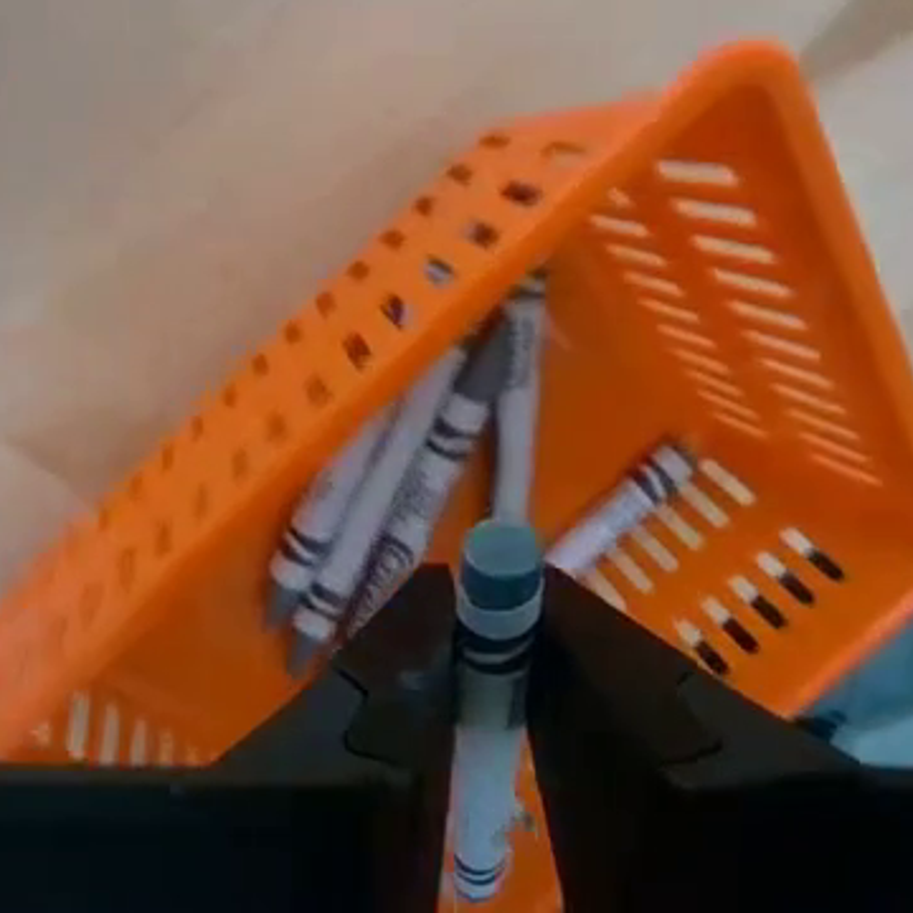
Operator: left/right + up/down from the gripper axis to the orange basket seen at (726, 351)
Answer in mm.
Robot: Right: 43 mm; up: 25 mm.
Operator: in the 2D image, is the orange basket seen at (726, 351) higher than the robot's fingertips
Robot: Yes.
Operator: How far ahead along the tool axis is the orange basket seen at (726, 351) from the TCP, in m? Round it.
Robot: 0.04 m.
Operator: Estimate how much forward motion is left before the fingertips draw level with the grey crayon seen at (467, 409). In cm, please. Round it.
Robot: 5 cm.
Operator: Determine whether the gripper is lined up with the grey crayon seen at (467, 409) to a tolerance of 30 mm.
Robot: Yes.
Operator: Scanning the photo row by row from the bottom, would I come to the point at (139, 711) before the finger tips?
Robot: Yes.
